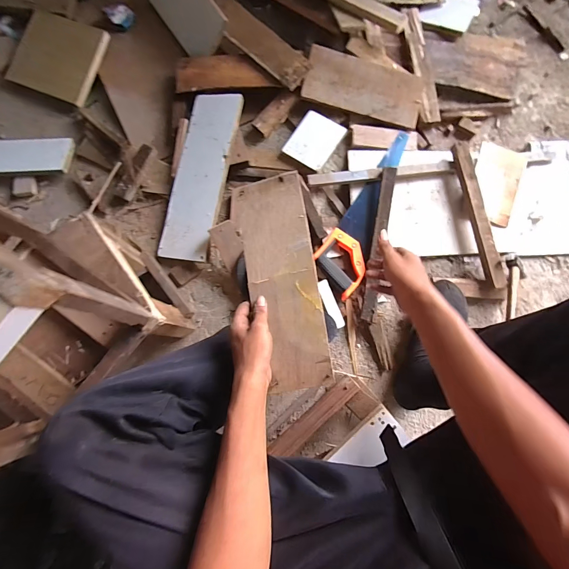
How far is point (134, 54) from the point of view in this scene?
2.754 ft

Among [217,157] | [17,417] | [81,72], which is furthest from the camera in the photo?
[81,72]

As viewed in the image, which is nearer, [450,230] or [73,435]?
[73,435]

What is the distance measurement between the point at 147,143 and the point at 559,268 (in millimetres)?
1046

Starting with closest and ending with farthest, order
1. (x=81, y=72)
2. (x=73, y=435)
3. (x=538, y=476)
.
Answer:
(x=538, y=476) < (x=73, y=435) < (x=81, y=72)

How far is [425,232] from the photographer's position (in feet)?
2.52

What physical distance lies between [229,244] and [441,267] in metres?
0.50

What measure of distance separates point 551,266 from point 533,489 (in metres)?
0.69

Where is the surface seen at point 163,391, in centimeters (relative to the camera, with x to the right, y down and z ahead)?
(-16.1, 14.2, 43.1)

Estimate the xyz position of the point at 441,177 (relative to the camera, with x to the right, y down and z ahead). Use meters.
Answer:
(0.384, -0.261, 0.793)

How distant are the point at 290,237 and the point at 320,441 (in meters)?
0.45

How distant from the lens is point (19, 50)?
86.4cm

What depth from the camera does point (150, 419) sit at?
0.39 meters

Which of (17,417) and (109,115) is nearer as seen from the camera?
(17,417)

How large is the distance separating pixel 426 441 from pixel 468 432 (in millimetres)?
67

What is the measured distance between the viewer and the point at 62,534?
507 mm

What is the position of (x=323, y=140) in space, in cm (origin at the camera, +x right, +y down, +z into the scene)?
(9.4, -34.2, 77.2)

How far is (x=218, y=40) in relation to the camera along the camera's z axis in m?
0.81

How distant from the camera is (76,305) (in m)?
0.30

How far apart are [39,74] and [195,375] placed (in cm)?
93.5

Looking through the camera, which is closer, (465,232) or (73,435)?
(73,435)

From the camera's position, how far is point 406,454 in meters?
0.40

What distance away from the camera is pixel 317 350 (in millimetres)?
466
